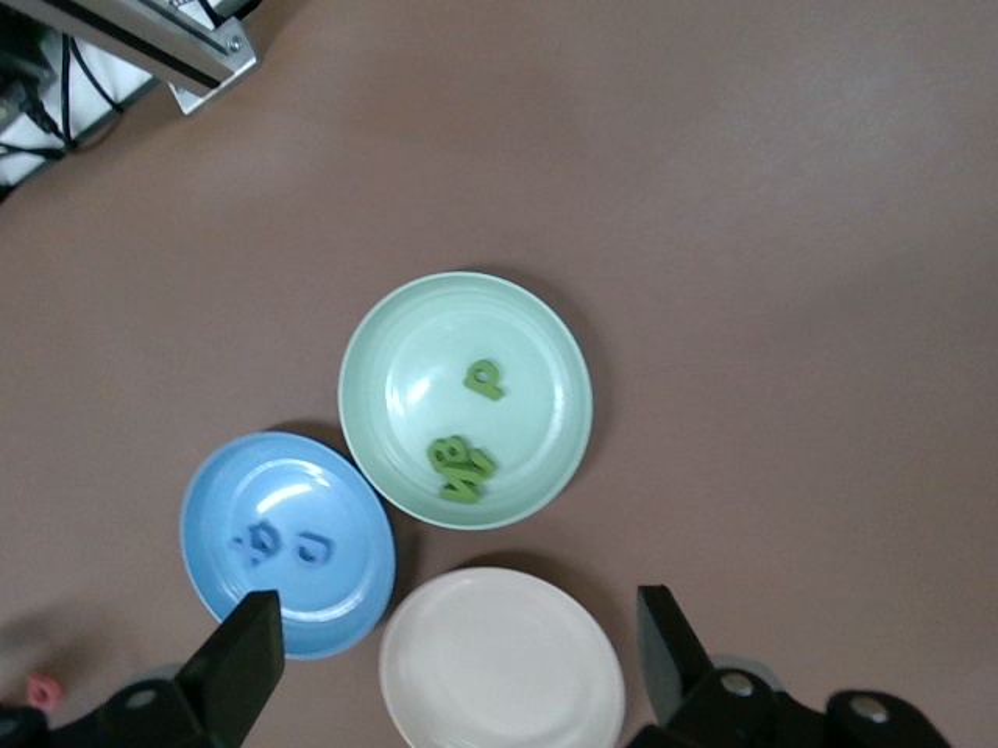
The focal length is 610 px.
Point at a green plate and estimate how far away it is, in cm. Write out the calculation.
Location: (407, 398)
Opposite edges: (373, 308), (558, 492)
Size in the image = √((558 − 373)² + (492 − 308)²) = 261 px
True size ≈ 19.9 cm
Distance from the camera = focal length × true size / size in the image = 610 × 19.9 / 261 = 46.5 cm
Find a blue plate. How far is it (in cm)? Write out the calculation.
Location: (278, 515)
Opposite edges: (189, 489), (388, 595)
Size in the image = √((388 − 189)² + (595 − 489)²) = 225 px
True size ≈ 19.9 cm
Distance from the camera = focal length × true size / size in the image = 610 × 19.9 / 225 = 54.0 cm
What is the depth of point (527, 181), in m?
0.456
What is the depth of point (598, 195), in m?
0.447
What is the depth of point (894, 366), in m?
0.422
